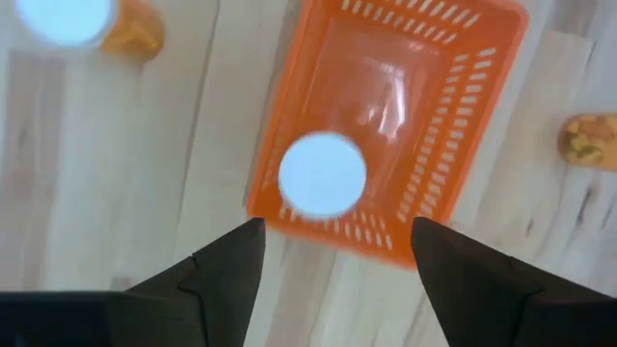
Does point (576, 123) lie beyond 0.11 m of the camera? Yes
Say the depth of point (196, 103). 22 cm
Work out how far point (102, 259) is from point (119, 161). 8 cm
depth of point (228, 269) 7 cm
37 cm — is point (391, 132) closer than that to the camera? Yes
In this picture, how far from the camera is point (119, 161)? 23 cm
